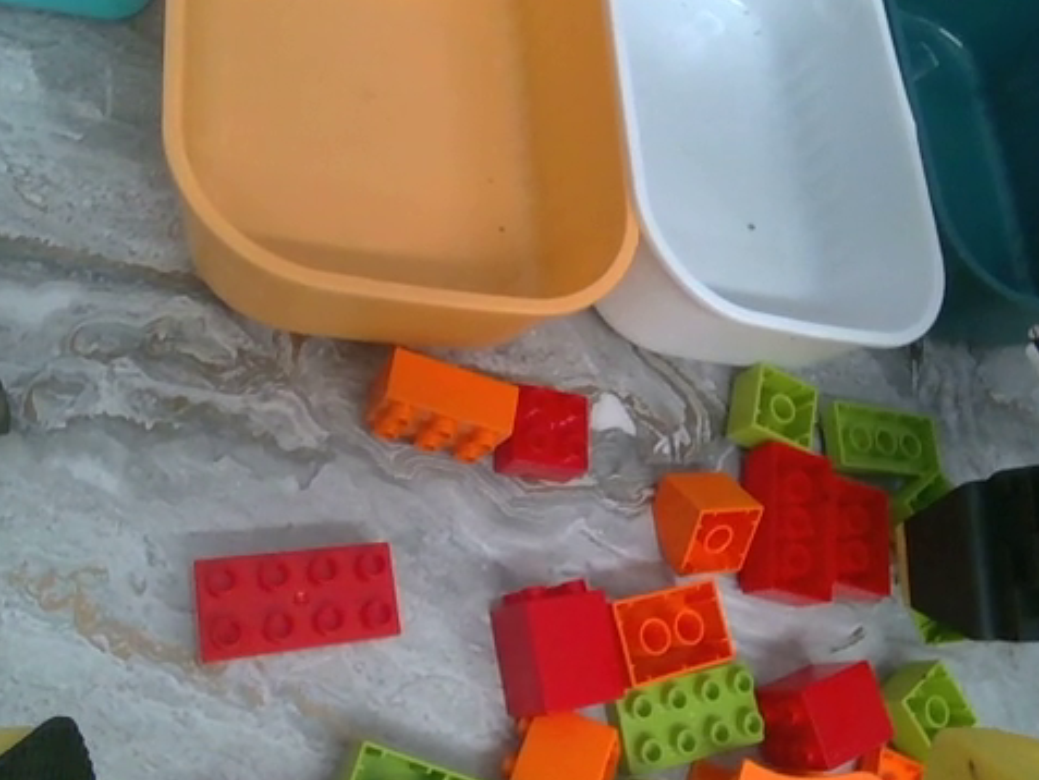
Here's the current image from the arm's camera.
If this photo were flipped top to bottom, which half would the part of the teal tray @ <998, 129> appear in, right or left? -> right
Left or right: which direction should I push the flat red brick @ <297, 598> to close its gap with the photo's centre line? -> right
